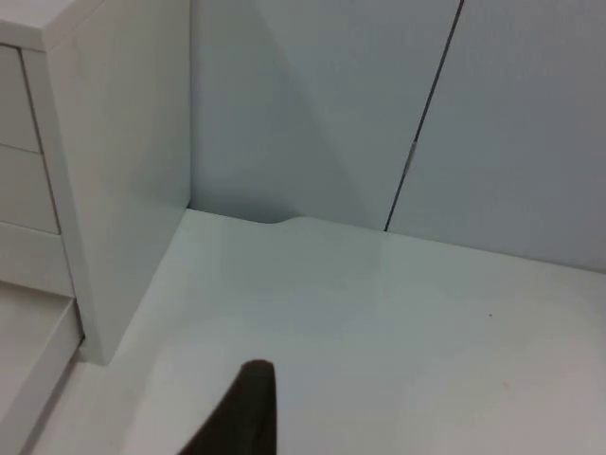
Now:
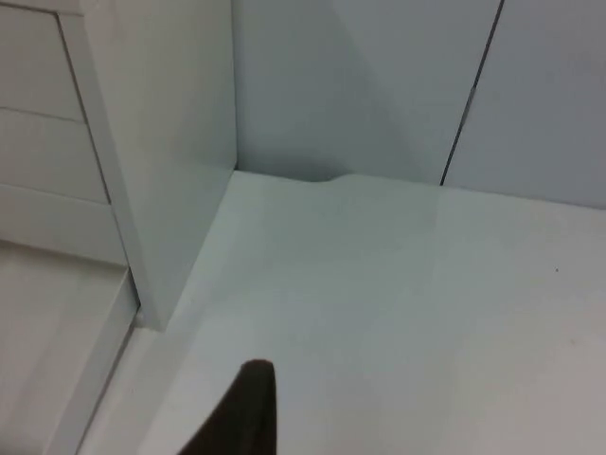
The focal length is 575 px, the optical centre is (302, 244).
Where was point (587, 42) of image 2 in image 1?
[517, 105]
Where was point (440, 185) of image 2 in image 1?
[384, 231]
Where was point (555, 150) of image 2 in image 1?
[489, 202]
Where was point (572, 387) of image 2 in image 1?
[502, 426]
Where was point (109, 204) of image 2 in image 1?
[59, 234]
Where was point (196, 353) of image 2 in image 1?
[138, 387]
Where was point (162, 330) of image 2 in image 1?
[106, 364]
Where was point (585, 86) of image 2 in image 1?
[515, 145]
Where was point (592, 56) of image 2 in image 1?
[521, 118]
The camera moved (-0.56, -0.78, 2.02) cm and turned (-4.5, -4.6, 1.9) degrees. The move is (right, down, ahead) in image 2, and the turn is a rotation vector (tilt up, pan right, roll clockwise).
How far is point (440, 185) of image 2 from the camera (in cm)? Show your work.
Same point in image 1: (384, 231)
Lens distortion: small
Without the rotation = (384, 231) rotated by (4.5, 4.6, -1.9) degrees = (431, 182)
Disparity in x = 431 - 440 = -9 px, too small to triangulate
Depth by eye ≈ 72.2 cm
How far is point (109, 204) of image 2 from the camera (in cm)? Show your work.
Same point in image 1: (59, 234)
Lens distortion: small
Without the rotation = (59, 234) rotated by (4.5, 4.6, -1.9) degrees = (110, 197)
Disparity in y = 197 - 204 = -7 px, too small to triangulate
Depth by eye ≈ 43.1 cm
